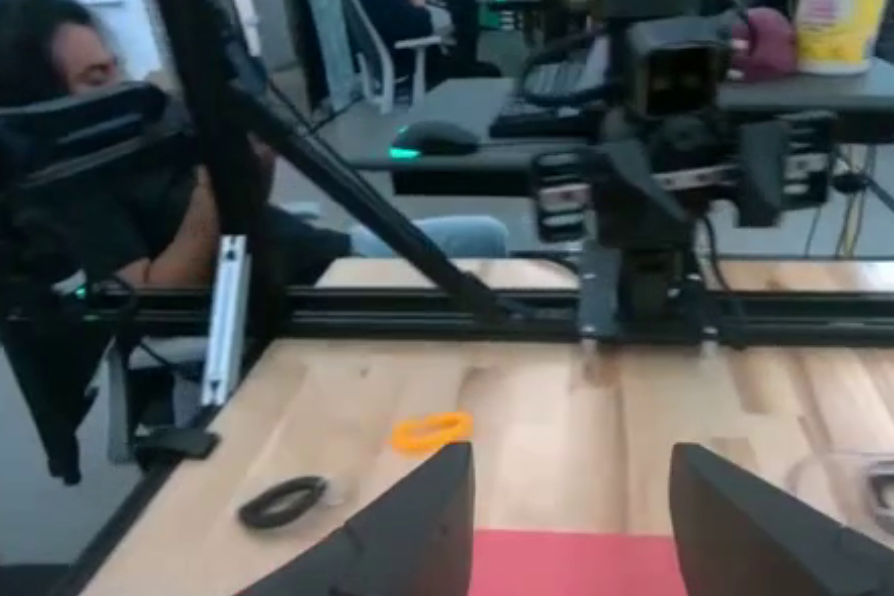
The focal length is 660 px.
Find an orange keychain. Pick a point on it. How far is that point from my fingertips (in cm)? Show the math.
Where the fingertips would meet: pixel (579, 471), depth ≈ 10.9 cm
Orange keychain: pixel (421, 435), depth ≈ 49.7 cm
Forward = object depth - fingertip depth = 49.7 - 10.9 = 38.8 cm
Right of the fingertips ≈ -8.2 cm
Down from the fingertips ≈ 3.9 cm
Total distance = √(forward² + right² + down²) = √(38.8² + (-8.2)² + 3.9²) = 39.8 cm
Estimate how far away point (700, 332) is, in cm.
57.5
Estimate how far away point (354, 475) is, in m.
0.468
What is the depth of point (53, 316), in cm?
65.7
